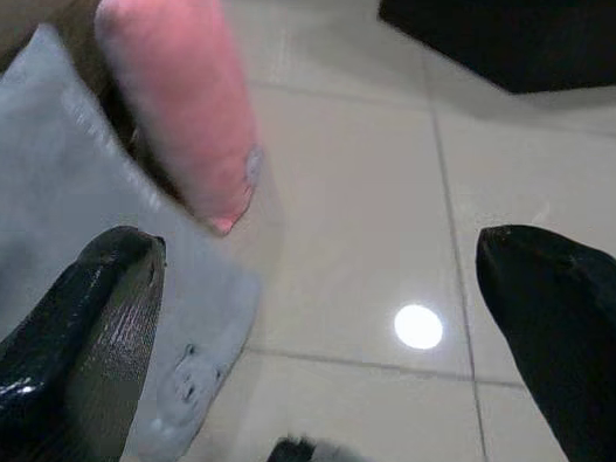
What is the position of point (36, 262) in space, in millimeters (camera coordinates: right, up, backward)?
(-219, -26, -375)

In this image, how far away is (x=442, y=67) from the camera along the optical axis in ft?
3.31

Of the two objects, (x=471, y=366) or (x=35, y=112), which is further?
(x=471, y=366)

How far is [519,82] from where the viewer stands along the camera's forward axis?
0.97m

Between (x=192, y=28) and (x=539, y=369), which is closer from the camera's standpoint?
(x=539, y=369)

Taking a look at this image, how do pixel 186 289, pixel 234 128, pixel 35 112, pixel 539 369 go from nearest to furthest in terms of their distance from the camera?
pixel 539 369 < pixel 35 112 < pixel 186 289 < pixel 234 128

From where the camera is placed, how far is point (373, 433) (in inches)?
22.82

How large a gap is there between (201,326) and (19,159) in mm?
241

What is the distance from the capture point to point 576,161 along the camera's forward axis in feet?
2.88

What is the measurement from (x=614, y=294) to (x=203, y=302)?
46.9cm

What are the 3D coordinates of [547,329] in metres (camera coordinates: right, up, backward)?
(0.039, -0.016, -0.080)

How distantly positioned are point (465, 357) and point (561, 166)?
43.3cm

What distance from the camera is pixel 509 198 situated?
0.82m

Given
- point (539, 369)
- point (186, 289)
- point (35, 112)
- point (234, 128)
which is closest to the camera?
point (539, 369)

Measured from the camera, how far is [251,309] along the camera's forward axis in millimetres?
588

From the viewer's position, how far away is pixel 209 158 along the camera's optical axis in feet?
2.00

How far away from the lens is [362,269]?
0.71 meters

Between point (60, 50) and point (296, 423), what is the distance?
0.47 metres

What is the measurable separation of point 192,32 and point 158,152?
0.543ft

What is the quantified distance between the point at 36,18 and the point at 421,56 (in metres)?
0.82

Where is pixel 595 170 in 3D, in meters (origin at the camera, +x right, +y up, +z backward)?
(0.517, 0.110, -0.871)

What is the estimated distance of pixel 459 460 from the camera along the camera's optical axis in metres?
0.57

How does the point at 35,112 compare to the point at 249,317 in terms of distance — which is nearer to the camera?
the point at 35,112
